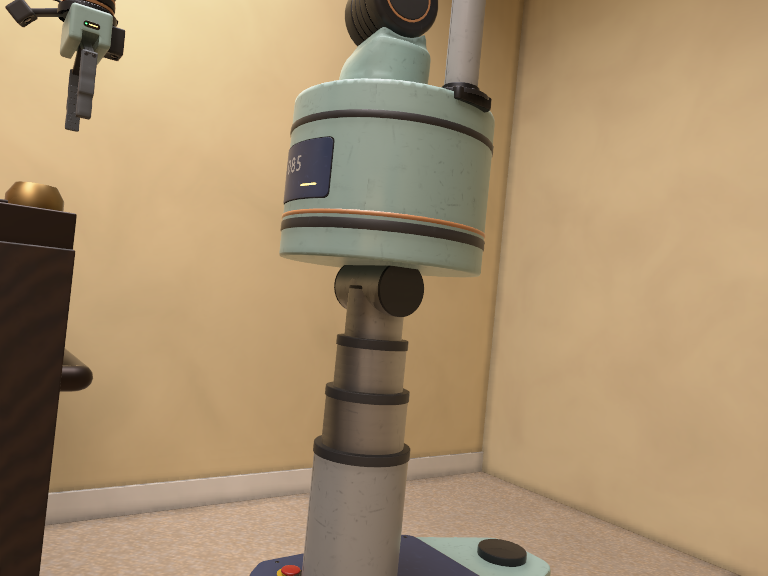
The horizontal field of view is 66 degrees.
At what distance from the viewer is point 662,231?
2.126 metres

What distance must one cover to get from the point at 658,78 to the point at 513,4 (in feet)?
2.863

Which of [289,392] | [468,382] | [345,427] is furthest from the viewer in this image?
[468,382]

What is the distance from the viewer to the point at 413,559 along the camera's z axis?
1.145 metres

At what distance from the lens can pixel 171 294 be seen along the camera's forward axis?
1885 millimetres

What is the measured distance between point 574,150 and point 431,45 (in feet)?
2.426

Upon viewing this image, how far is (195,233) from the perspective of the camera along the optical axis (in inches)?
75.67

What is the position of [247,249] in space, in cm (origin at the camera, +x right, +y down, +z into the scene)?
(-46.8, -13.2, 202.8)

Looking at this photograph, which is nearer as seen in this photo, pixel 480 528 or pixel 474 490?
pixel 480 528

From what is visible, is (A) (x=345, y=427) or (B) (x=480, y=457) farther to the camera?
(B) (x=480, y=457)

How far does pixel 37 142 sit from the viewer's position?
1655 mm

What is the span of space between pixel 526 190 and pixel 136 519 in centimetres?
199.6

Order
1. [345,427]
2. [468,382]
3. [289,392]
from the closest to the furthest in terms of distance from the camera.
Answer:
[345,427], [289,392], [468,382]

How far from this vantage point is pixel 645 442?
2104 millimetres

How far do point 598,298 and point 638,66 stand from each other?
901mm

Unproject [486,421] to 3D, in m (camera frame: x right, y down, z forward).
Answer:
(0.472, 0.614, 2.725)

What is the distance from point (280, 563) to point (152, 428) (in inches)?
37.87

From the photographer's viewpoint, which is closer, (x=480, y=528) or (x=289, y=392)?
(x=480, y=528)

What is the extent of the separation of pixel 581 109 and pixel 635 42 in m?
0.309

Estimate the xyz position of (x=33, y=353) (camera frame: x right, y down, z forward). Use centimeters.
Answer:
(-32.5, 6.1, 54.9)

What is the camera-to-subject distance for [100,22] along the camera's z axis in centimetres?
75.0

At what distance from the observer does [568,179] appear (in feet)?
8.138

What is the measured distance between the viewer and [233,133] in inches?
78.10
